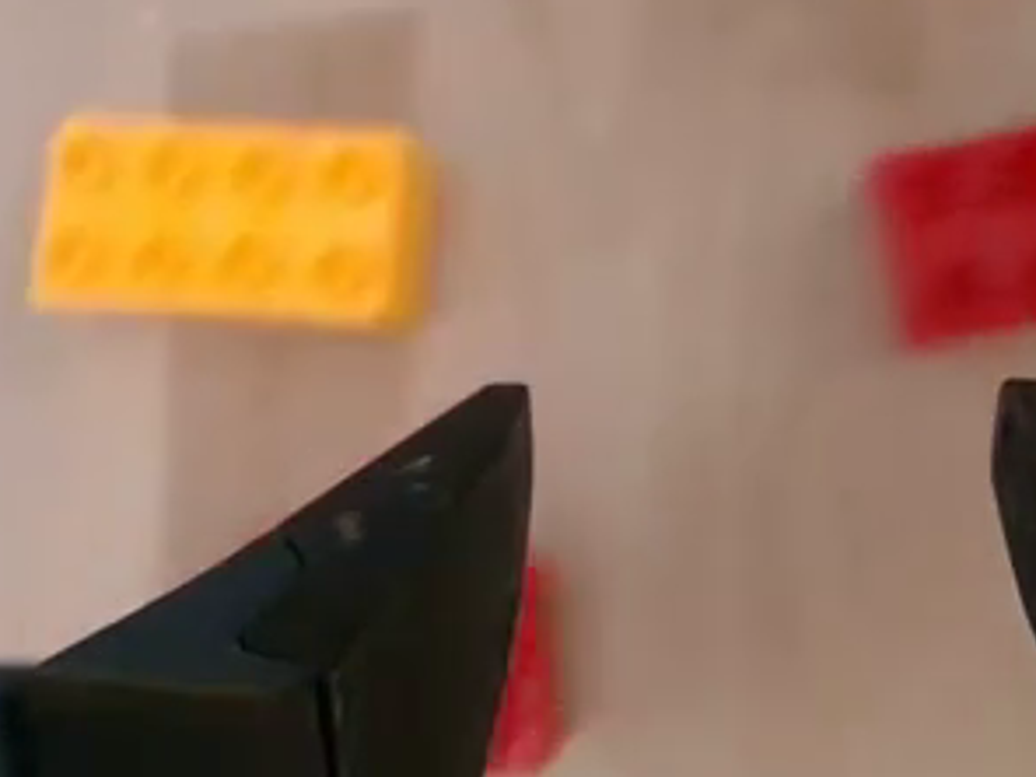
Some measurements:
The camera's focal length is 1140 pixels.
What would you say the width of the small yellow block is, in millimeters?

About 32 millimeters, judging by the image.

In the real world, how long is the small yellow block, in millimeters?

I'd say 65 millimeters.

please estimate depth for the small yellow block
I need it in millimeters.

It's 189 millimeters away.

